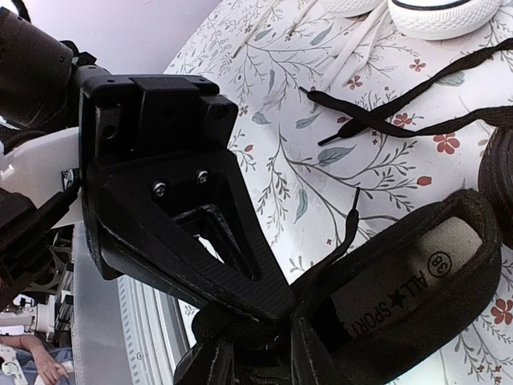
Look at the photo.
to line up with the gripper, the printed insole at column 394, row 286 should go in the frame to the left.
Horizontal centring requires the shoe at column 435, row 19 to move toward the left.
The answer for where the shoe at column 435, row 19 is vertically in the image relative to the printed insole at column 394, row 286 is up.
